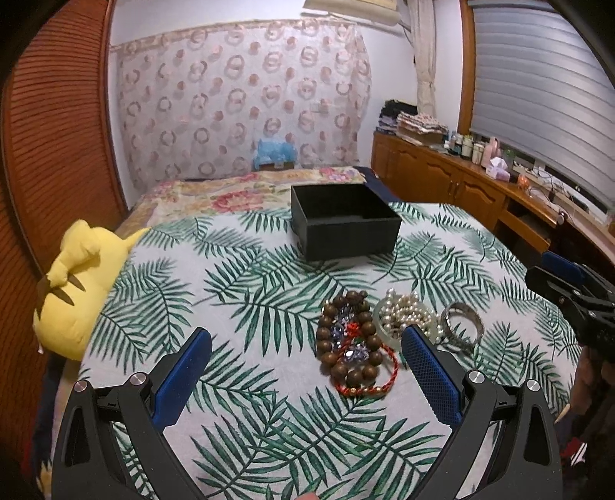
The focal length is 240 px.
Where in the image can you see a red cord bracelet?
[386, 379]

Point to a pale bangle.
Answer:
[404, 315]

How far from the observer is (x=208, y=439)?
0.438 feet

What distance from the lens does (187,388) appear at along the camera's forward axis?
7.7cm

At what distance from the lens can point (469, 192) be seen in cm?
115.9

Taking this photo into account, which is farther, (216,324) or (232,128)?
(232,128)

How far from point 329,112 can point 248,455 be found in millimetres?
2278

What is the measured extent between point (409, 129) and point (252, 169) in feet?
4.571

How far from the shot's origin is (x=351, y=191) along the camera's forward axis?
1.261 feet

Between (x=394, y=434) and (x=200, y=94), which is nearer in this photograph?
(x=394, y=434)

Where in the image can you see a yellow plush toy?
(83,276)

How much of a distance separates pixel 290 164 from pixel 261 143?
0.335 metres

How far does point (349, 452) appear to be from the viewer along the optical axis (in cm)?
13.3

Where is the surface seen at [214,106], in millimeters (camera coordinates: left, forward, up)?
(785, 1573, 1317)

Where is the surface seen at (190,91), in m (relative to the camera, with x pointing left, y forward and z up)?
(0.981, 1.420, 1.428)

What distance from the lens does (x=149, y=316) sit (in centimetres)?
22.1

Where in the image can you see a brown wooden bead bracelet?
(348, 339)

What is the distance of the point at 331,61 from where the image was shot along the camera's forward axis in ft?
5.009

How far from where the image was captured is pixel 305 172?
1439 mm

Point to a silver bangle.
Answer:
(463, 325)

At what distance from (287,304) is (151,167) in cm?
222.4

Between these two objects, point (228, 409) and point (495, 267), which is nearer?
point (228, 409)

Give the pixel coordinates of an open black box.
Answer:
[342,219]
